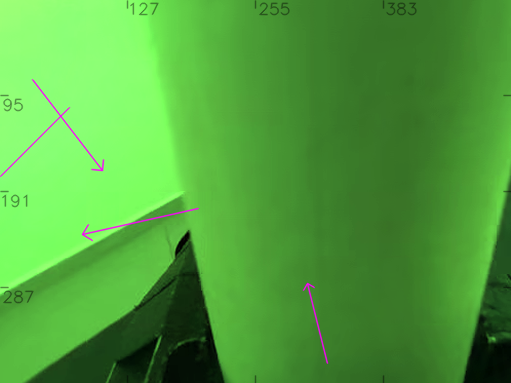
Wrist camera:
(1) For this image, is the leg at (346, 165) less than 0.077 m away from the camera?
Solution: yes
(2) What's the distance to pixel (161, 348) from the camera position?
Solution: 0.062 m
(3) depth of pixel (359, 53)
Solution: 0.042 m
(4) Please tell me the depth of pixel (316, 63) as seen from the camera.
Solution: 0.043 m
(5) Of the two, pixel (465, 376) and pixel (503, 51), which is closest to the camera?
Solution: pixel (503, 51)
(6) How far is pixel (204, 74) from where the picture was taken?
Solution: 0.045 m
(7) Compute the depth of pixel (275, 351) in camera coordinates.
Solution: 0.055 m
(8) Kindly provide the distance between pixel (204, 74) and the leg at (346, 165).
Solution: 0.018 m
